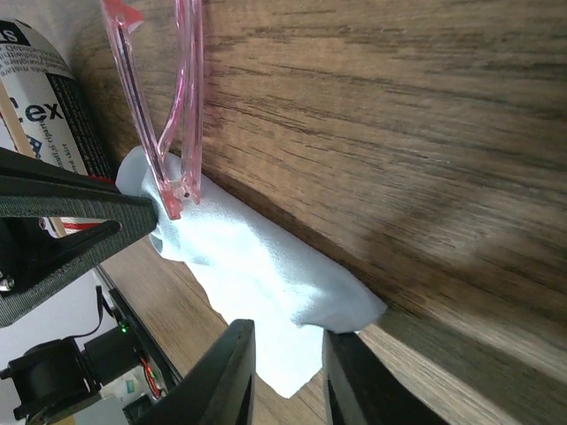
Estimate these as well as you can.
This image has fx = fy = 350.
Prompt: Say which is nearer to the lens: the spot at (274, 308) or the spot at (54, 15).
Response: The spot at (274, 308)

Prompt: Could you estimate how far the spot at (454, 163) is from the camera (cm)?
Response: Roughly 6.4 cm

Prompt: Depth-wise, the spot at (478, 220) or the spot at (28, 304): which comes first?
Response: The spot at (478, 220)

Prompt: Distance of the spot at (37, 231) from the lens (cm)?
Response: Roughly 16.8 cm

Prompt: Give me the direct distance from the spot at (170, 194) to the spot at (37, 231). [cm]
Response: Roughly 9.0 cm

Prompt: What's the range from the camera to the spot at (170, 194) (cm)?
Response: Roughly 12.9 cm

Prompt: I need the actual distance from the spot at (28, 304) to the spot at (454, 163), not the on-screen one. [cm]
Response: Roughly 17.3 cm

